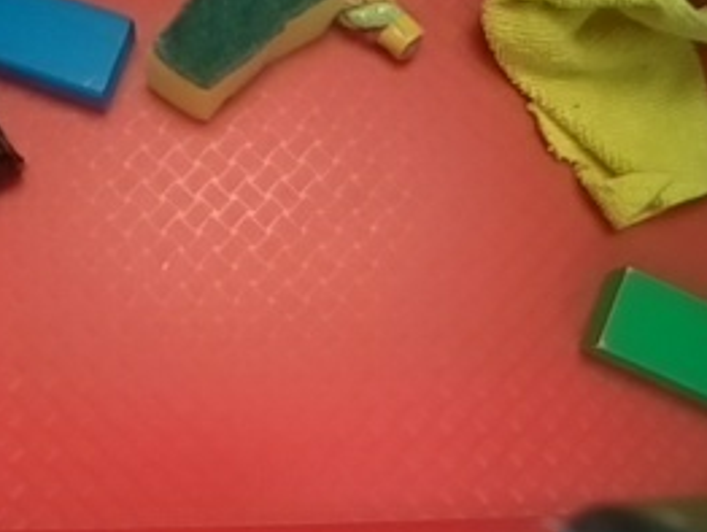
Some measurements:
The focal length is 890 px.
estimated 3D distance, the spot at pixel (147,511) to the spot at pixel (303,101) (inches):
5.6
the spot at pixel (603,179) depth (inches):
12.1
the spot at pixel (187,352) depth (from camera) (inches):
11.1
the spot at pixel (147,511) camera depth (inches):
10.8
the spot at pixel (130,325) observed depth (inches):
11.1
